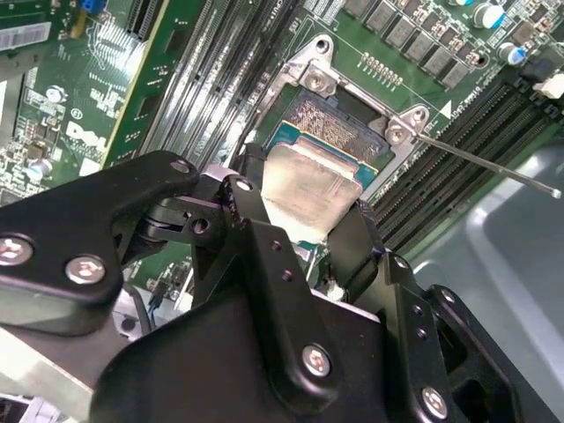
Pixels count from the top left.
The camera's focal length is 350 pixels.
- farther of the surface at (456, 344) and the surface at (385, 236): the surface at (385, 236)
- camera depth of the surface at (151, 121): 163 mm
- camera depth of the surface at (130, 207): 80 mm
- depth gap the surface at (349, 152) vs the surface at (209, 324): 106 mm
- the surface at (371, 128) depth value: 165 mm
